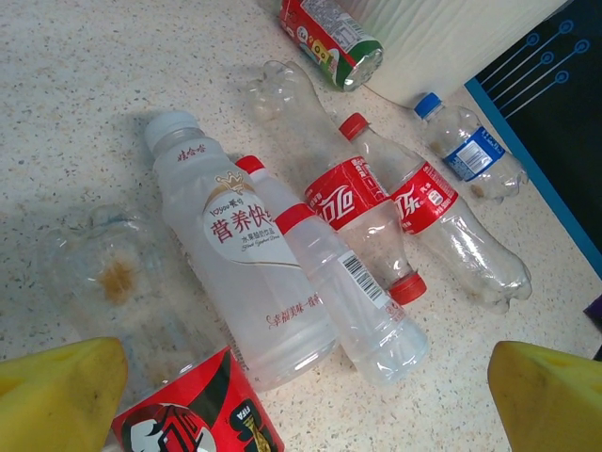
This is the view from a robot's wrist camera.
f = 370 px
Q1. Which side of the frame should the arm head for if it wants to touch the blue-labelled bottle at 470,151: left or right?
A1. Right

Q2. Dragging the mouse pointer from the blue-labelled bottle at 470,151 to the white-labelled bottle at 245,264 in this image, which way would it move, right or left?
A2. Left

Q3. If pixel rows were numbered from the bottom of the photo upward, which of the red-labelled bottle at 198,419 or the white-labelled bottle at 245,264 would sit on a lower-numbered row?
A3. The red-labelled bottle

